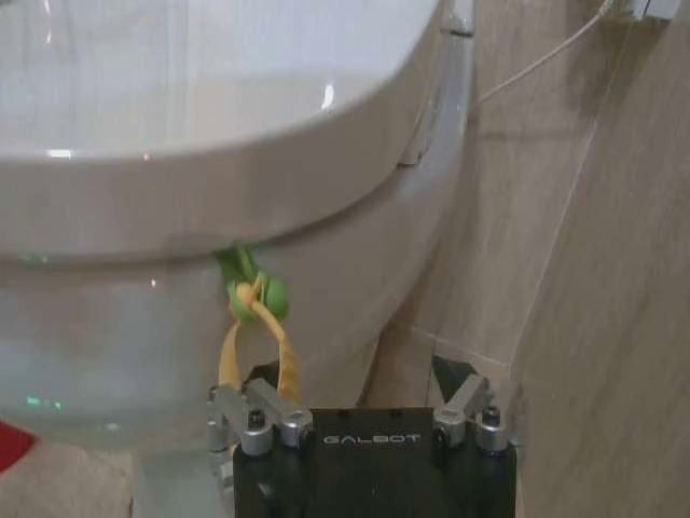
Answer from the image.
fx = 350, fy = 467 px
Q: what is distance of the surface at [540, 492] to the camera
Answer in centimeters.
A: 53.5
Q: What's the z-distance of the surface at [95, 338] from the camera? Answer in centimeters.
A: 17.3
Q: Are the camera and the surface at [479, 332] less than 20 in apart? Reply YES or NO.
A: NO
